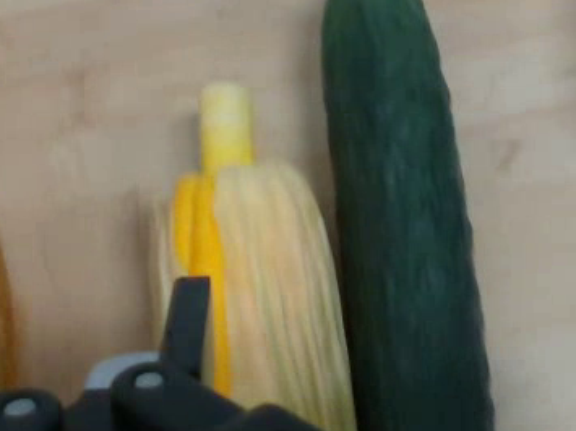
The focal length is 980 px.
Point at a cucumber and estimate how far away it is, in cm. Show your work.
Pixel: (412, 308)
Edges: (335, 204), (463, 189)
Apparent size = √((463 - 335)² + (204 - 189)²) = 129 px
Actual size ≈ 3.6 cm
Distance = focal length × actual size / apparent size = 980 × 3.6 / 129 = 27.3 cm
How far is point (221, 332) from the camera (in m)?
0.257
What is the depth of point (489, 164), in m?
0.316
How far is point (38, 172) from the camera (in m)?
0.337
